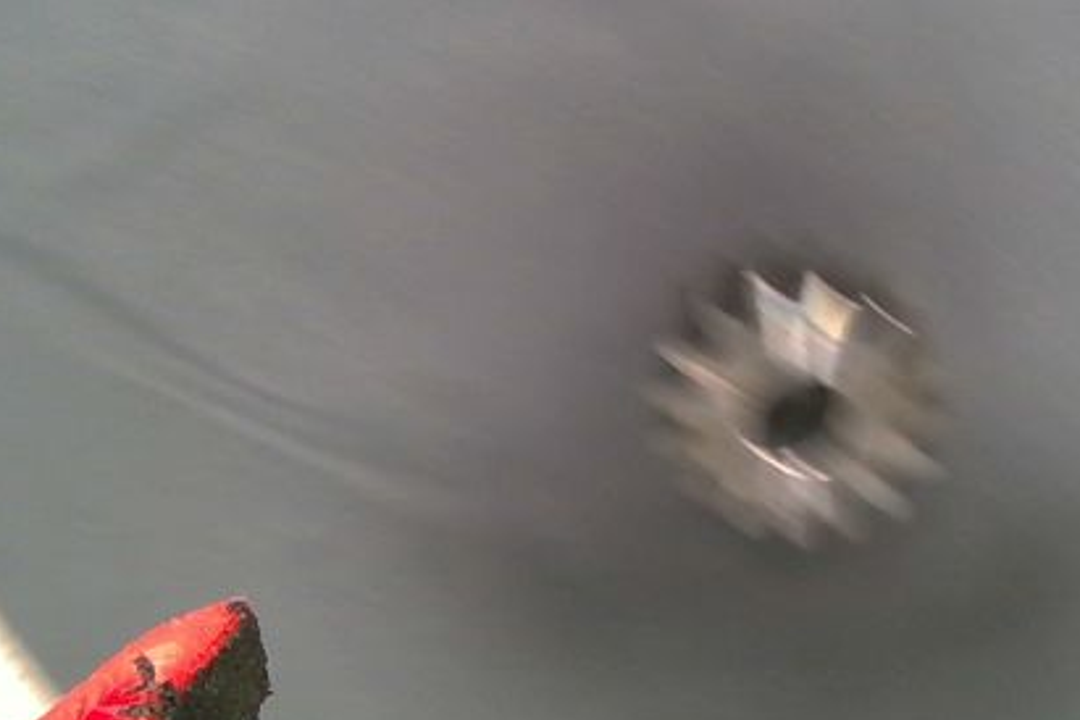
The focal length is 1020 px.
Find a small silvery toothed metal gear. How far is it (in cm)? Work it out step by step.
Location: (797, 400)
Opposite edges: (660, 407), (939, 407)
Apparent span = 939 - 660 = 279 px
Physical span ~ 4.7 cm
Distance = focal length * physical span / apparent span = 1020 * 4.7 / 279 = 17.2 cm
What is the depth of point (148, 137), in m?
0.16
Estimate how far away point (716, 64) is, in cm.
15.0
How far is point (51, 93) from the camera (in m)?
0.16
